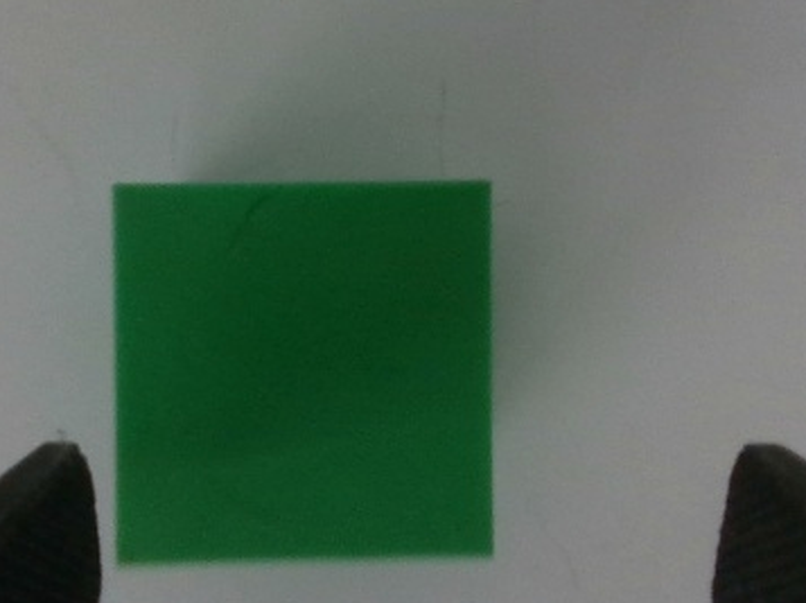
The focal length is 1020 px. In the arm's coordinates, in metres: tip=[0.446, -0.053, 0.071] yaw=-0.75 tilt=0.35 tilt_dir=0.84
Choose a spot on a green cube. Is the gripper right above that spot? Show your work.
Green cube: at (303, 335)
Spot straight below the gripper: (402, 488)
Gap right in the image ≈ -0.013 m
Gap up in the image ≈ 0.020 m
Image right, in the arm's axes = (cos(yaw), sin(yaw)) = (cos(-0.75), sin(-0.75)) = (0.732, -0.682)
Image up, in the arm's axes = (-sin(yaw), cos(yaw)) = (0.682, 0.732)
Move = gap right × image right + gap up × image up = -0.013 × (0.732, -0.682) + 0.020 × (0.682, 0.732) = (0.004, 0.024) m
Target = tip + move = (0.446, -0.053) + (0.004, 0.024) = (0.450, -0.029) m
Length of the move = √(0.004² + 0.024²) = 0.024 m
Lined up (within 0.02 m)? 0.024 ≥ 0.02, so no
